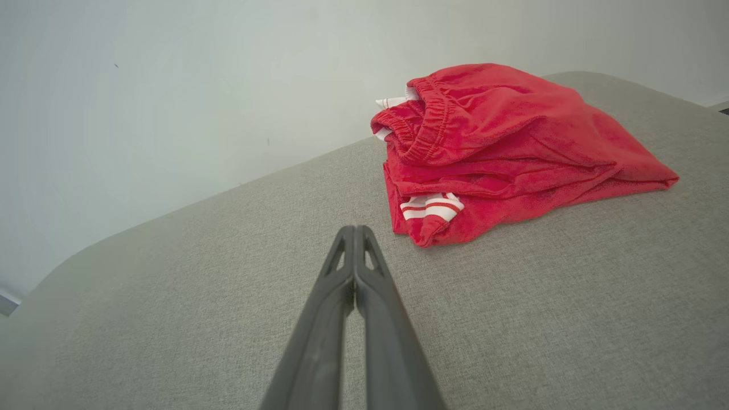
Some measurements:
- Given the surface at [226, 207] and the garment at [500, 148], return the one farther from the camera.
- The surface at [226, 207].
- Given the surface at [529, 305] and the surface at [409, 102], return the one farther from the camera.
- The surface at [409, 102].
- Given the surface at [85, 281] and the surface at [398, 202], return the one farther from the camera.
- The surface at [85, 281].
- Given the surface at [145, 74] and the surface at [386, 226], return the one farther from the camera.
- The surface at [145, 74].
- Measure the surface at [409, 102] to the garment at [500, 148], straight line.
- 10.5 centimeters.
